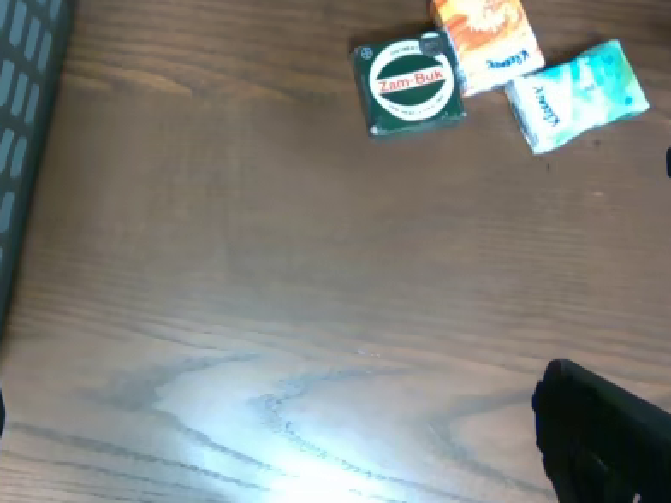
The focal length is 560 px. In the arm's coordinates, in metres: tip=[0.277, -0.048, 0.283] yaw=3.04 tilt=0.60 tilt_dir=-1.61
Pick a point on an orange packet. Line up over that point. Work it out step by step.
Orange packet: pixel (476, 5)
Going straight down, the gripper lands at: (280, 307)
Gap right in the image ≈ 0.131 m
Gap up in the image ≈ 0.201 m
Image right, in the arm's axes = (cos(yaw), sin(yaw)) = (cos(3.04), sin(3.04)) = (-0.995, 0.101)
Image up, in the arm's axes = (-sin(yaw), cos(yaw)) = (-0.101, -0.995)
Move = gap right * image right + gap up * image up = 0.131 * (-0.995, 0.101) + 0.201 * (-0.101, -0.995) = (-0.151, -0.187) m
Target = tip + move = (0.277, -0.048) + (-0.151, -0.187) = (0.126, -0.235) m
Distance to move = sqrt((-0.151)^2 + (-0.187)^2) = 0.240 m
Lined up already (within 0.02 m)? 0.240 >= 0.02, so no
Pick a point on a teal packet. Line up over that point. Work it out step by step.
Teal packet: pixel (584, 93)
Going straight down, the gripper lands at: (280, 307)
Gap right in the image ≈ 0.195 m
Gap up in the image ≈ 0.138 m
Image right, in the arm's axes = (cos(yaw), sin(yaw)) = (cos(3.04), sin(3.04)) = (-0.995, 0.101)
Image up, in the arm's axes = (-sin(yaw), cos(yaw)) = (-0.101, -0.995)
Move = gap right * image right + gap up * image up = 0.195 * (-0.995, 0.101) + 0.138 * (-0.101, -0.995) = (-0.208, -0.118) m
Target = tip + move = (0.277, -0.048) + (-0.208, -0.118) = (0.069, -0.166) m
Distance to move = sqrt((-0.208)^2 + (-0.118)^2) = 0.239 m
Lined up already (within 0.02 m)? 0.239 >= 0.02, so no
